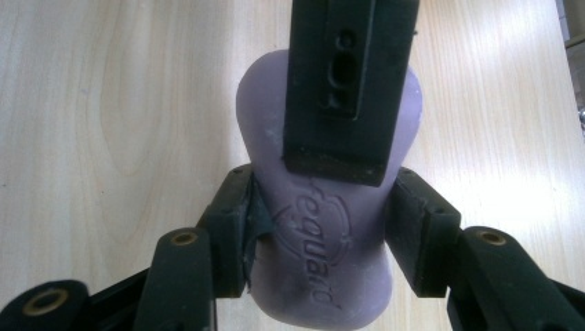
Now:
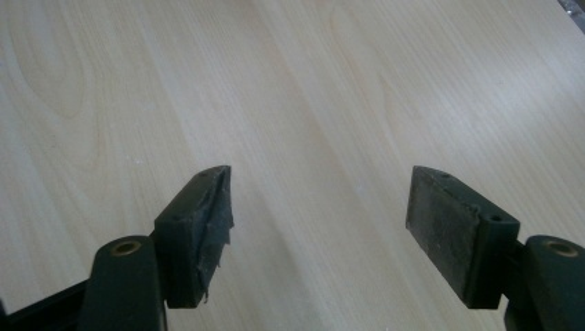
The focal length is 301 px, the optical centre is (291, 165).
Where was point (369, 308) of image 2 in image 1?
out of view
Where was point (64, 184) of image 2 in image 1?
[91, 244]
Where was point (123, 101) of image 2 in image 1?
[182, 164]
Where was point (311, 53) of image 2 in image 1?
hidden
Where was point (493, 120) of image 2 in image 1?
hidden
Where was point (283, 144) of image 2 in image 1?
hidden
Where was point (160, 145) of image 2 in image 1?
hidden
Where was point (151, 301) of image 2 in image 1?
on the gripper
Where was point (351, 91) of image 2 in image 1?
hidden
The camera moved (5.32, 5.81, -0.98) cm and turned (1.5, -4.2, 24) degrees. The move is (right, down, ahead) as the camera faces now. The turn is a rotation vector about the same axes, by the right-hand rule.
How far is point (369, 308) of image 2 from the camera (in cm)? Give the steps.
Same point in image 1: out of view, so can't triangulate
Estimated depth ≈ 16.6 cm
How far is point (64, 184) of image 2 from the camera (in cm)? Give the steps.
Same point in image 1: (91, 244)
Lens distortion: small
Without the rotation = (91, 244) rotated by (-1.5, 4.2, -24) degrees = (168, 317)
Shift in y = 317 - 184 = 133 px
Pixels from centre = 317 - 165 = 152 px
Depth = (focal length · move down - pixels from centre · move ahead) / shift = (301 · 5.81 - 152 · (-0.98)) / 133 = (1748.81 - (-148.96)) / 133 = 1897.77 / 133 = 14.3 cm
